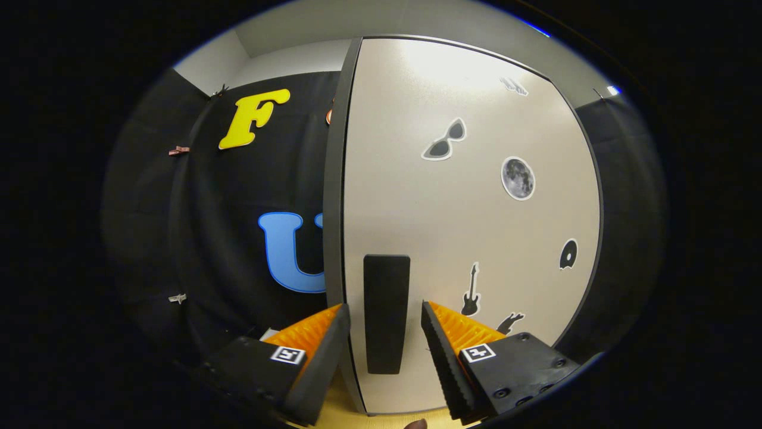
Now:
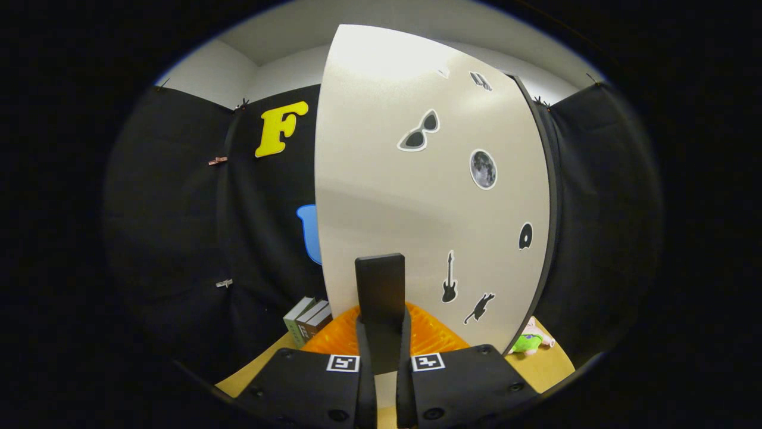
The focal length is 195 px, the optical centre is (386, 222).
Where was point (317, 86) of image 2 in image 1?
[305, 75]
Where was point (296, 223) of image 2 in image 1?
[258, 233]
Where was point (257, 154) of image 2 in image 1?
[221, 145]
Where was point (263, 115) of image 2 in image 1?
[238, 102]
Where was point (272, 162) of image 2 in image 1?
[237, 156]
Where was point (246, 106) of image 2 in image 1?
[224, 93]
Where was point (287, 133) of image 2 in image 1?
[259, 123]
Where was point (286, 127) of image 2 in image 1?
[260, 115]
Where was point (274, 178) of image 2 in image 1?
[235, 176]
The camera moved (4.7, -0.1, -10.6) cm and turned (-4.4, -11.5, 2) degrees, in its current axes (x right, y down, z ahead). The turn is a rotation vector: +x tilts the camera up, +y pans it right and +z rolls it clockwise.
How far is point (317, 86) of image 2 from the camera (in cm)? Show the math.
Match in image 1: (305, 75)
Lens distortion: too large to triangulate
Depth ≈ 69.4 cm
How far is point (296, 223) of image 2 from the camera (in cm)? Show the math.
Match in image 1: (258, 233)
Lens distortion: too large to triangulate
Depth ≈ 74.1 cm
